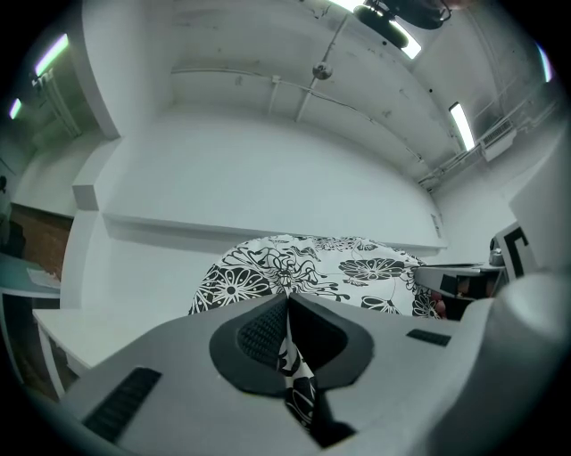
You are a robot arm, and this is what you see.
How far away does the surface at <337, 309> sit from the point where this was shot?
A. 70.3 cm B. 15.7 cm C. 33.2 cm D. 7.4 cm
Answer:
D
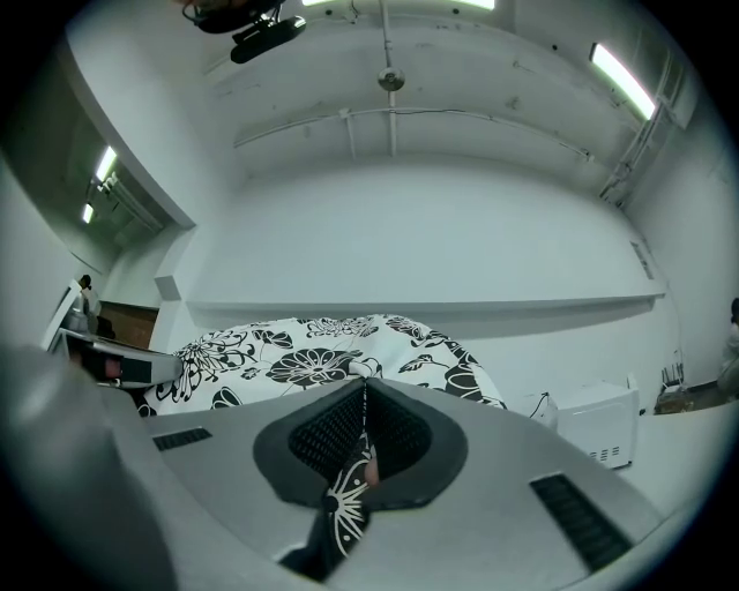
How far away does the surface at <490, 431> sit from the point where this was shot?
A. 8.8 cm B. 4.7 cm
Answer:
B
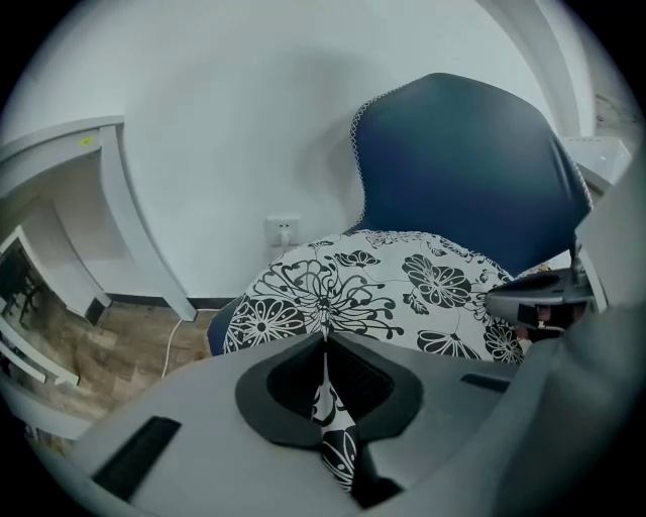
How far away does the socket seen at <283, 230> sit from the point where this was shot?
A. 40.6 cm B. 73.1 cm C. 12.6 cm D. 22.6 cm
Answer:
A
